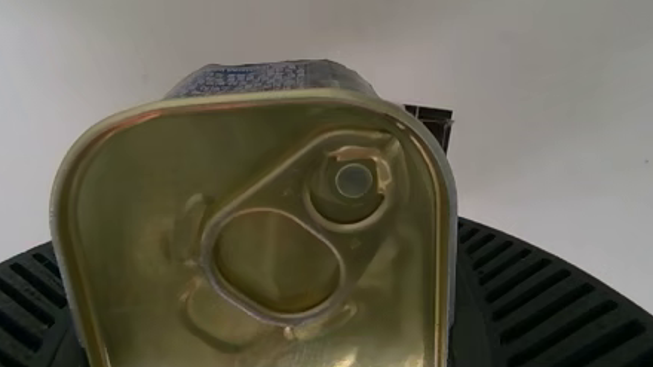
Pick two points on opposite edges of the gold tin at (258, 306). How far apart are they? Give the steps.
True span: about 5.3 cm
Endpoints: (71, 306), (447, 306)
Span in pixels = 447 - 71 = 376 px
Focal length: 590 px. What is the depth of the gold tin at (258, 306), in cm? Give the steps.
Distance = focal length * true span / span in pixels = 590 * 5.3 / 376 = 8.3 cm
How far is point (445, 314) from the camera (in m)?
0.085
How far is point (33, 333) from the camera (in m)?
0.082
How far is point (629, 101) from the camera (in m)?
0.192
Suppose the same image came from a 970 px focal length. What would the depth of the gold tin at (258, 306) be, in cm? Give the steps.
Distance = focal length * true span / span in pixels = 970 * 5.3 / 376 = 13.7 cm
